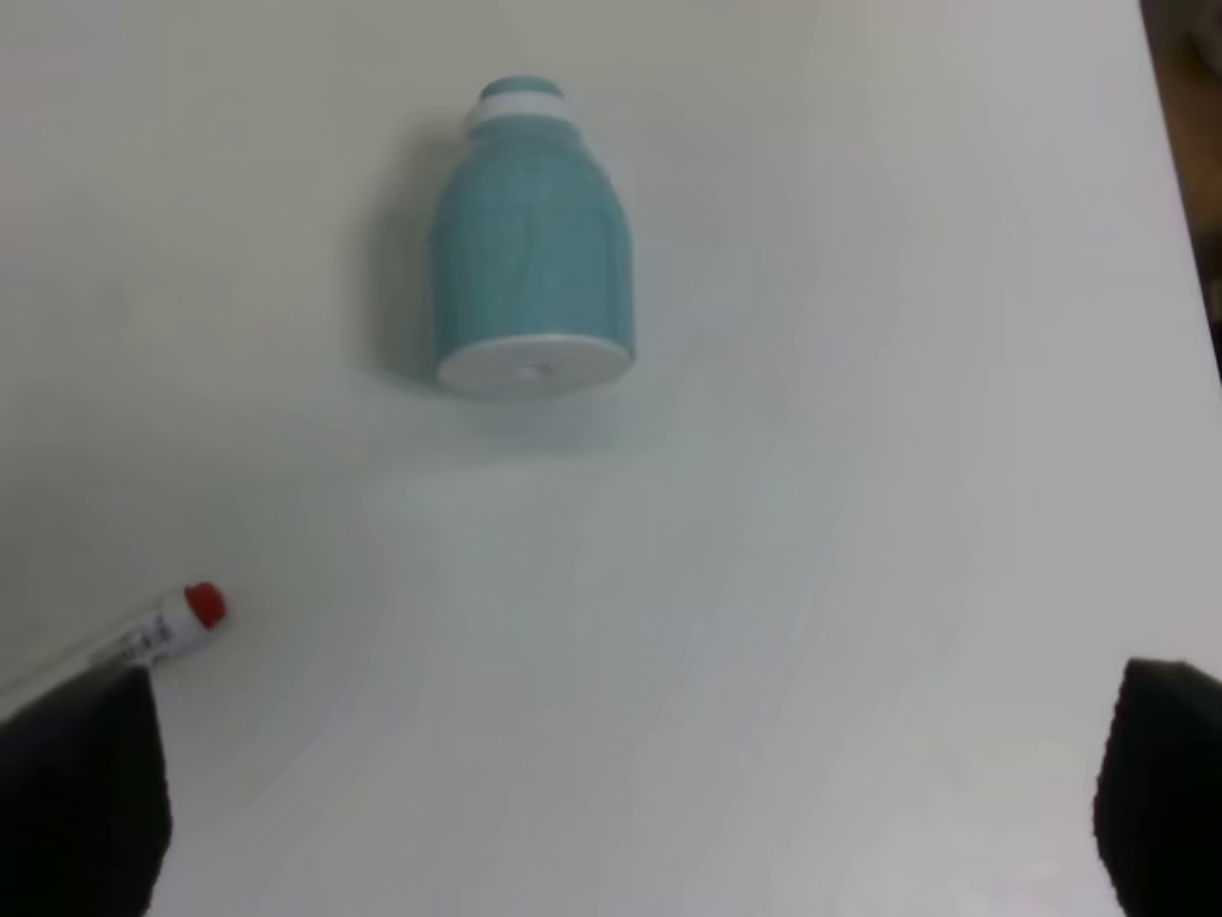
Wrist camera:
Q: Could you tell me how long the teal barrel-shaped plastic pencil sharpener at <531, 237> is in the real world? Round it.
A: about 9 centimeters
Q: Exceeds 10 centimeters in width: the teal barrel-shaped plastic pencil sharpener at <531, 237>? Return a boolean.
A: false
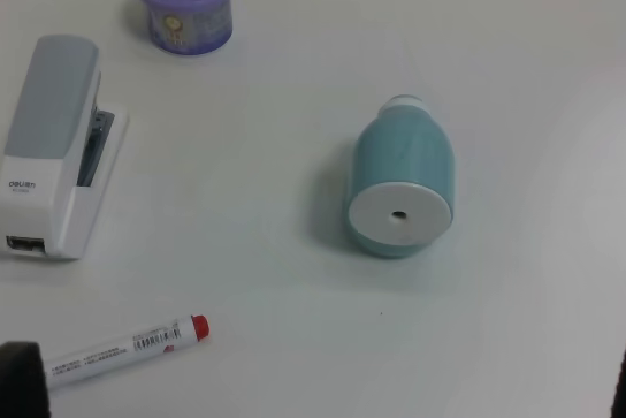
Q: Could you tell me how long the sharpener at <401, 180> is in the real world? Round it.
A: about 10 centimeters
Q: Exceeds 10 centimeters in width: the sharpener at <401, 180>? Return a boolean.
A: false
